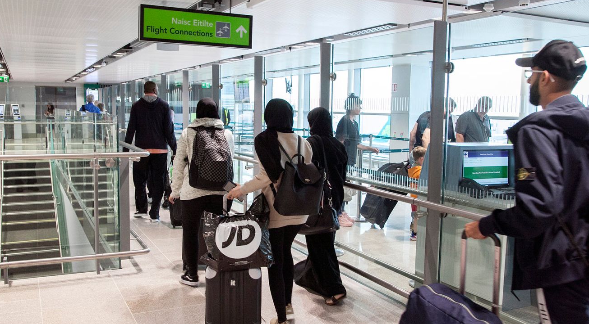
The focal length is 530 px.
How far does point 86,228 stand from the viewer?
5.51m

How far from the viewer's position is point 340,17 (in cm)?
523

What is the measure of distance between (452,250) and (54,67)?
1278 cm

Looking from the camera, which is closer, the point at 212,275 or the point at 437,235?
the point at 212,275

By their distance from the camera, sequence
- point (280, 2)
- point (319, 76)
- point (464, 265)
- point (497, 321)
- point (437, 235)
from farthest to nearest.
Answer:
point (319, 76) > point (280, 2) > point (437, 235) > point (464, 265) > point (497, 321)

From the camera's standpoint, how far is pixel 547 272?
1.86m

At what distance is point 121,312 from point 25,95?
897 inches

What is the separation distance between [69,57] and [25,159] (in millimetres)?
7161

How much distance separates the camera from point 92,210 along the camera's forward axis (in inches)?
201

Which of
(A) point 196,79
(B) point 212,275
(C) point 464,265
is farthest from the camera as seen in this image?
(A) point 196,79

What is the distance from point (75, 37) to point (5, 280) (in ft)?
14.5

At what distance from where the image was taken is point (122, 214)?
16.6 feet

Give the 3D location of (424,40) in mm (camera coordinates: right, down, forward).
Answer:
(936, -878, 3891)

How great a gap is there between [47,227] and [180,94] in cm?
417

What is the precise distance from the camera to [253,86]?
796 cm

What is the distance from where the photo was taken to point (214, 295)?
3.15 meters

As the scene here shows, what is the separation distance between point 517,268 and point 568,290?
8.5 inches

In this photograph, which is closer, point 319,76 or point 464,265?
point 464,265

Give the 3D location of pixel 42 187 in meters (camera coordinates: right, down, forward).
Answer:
(-3.73, 0.38, 7.77)

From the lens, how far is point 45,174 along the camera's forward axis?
7.79 meters

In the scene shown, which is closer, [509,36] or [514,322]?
[514,322]

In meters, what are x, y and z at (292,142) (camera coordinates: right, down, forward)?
(-0.02, -0.11, 3.16)

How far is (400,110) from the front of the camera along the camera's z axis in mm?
4277
